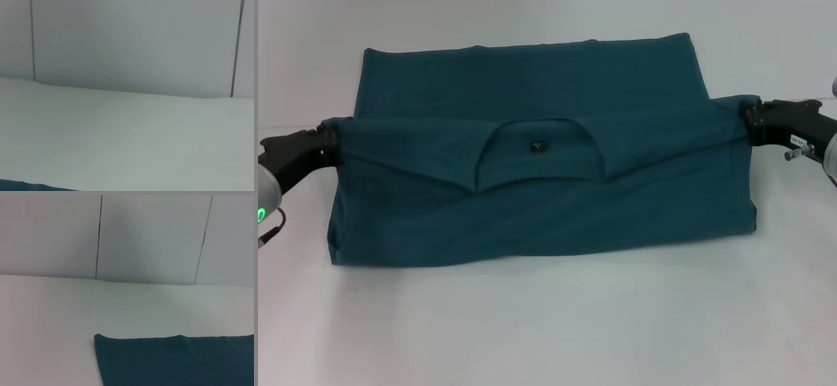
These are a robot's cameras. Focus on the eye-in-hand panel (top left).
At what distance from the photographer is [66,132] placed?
2.337 ft

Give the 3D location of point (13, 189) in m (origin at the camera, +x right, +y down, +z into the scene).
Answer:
(-0.128, 0.105, 0.536)

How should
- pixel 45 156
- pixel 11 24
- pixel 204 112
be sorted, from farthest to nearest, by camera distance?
pixel 11 24 > pixel 204 112 > pixel 45 156

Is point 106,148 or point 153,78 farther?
point 153,78

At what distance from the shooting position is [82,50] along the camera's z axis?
93.1 cm

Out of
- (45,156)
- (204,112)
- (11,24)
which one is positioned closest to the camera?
(45,156)

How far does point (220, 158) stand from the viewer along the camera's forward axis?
0.637m

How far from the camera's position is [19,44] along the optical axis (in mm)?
963

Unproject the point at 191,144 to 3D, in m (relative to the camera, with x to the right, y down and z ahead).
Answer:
(0.091, 0.068, 0.682)

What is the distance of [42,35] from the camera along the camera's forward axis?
0.943 metres

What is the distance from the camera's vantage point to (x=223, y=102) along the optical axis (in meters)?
0.877

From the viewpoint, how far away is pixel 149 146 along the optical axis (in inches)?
26.41

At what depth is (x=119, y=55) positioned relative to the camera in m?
0.913

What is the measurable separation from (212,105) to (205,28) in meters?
0.134

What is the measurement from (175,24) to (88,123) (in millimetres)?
251

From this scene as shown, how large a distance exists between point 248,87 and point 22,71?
44.1 cm

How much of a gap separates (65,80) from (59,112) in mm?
167

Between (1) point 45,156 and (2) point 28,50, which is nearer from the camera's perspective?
(1) point 45,156

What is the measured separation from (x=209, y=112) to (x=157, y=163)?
9.43 inches

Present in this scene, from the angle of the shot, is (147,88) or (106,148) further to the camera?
(147,88)

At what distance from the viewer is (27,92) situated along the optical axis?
91.7 centimetres

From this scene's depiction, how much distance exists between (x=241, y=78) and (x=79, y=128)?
31.6 centimetres

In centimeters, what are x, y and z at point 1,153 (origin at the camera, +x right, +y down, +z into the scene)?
(-16.6, 7.7, 63.3)
